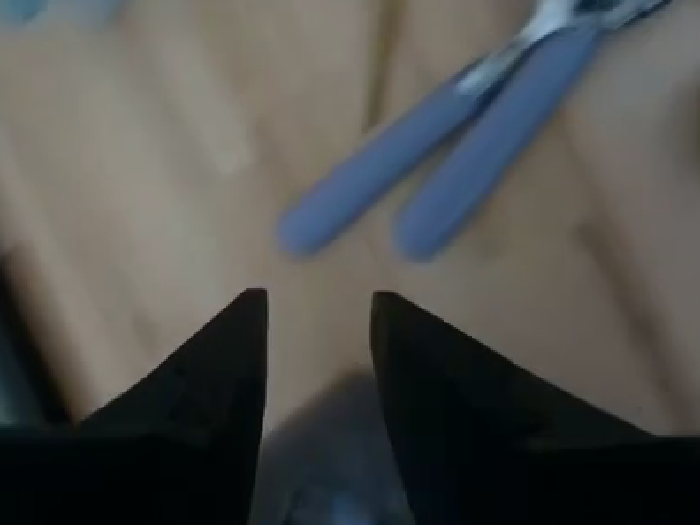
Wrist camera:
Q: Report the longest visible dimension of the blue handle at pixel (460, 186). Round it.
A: ~9 cm.
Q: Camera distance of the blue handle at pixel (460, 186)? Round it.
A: ~18 cm.
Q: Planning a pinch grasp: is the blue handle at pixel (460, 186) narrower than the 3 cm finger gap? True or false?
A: True.
